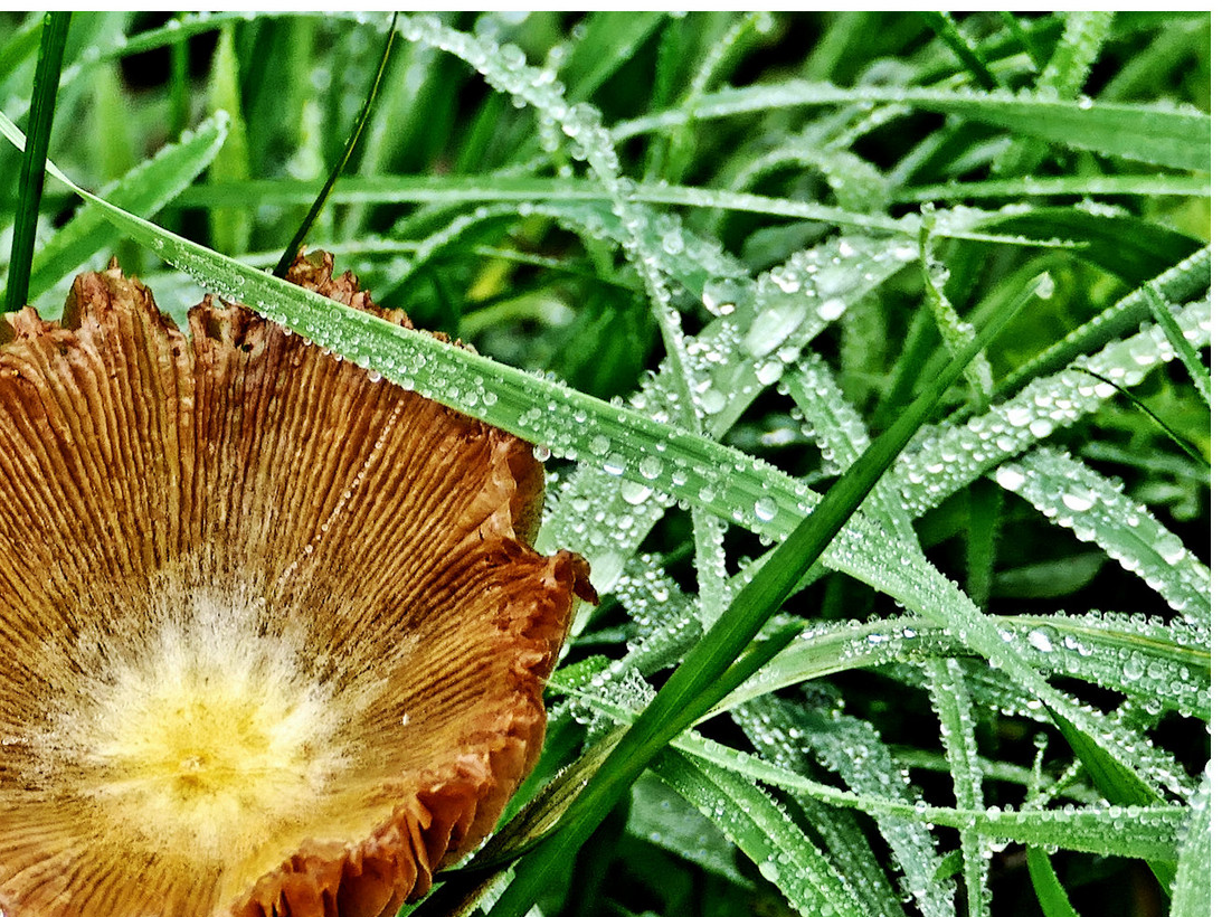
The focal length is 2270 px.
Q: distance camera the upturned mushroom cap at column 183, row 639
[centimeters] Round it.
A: 16
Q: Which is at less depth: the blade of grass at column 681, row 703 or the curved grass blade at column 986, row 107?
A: blade of grass
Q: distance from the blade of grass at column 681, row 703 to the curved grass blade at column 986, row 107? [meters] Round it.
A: 0.07
